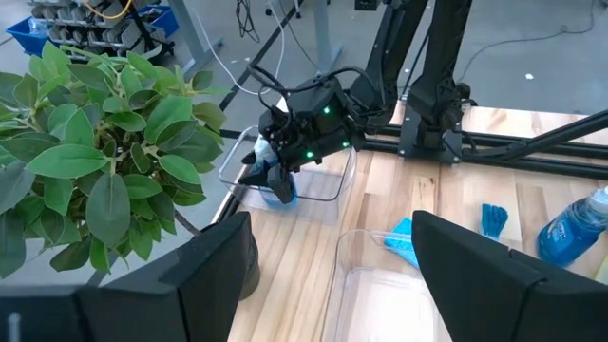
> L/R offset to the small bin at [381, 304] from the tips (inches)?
right: 4.2
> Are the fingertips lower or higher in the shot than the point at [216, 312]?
higher
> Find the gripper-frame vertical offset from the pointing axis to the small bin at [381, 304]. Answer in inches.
down: 12.0
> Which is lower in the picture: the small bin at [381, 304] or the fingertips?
the small bin at [381, 304]
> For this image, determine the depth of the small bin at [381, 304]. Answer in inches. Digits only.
19.1
